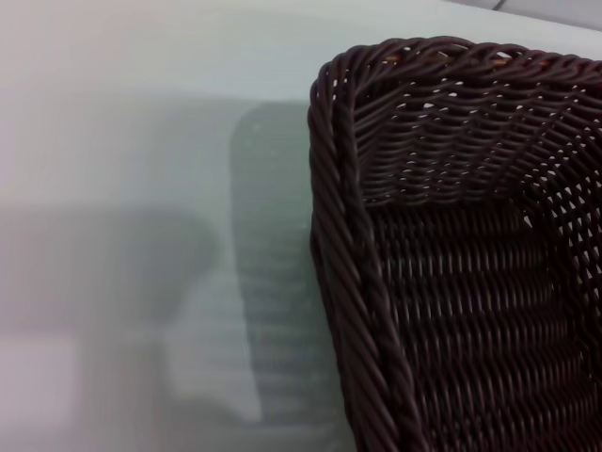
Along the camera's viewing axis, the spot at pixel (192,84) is 33 cm out.
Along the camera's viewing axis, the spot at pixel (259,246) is 30 cm out.
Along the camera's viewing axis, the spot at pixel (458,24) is 43 cm out.
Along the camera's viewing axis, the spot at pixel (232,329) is 28 cm out.
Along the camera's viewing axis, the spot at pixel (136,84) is 31 cm out.
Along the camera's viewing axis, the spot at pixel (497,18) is 45 cm out.
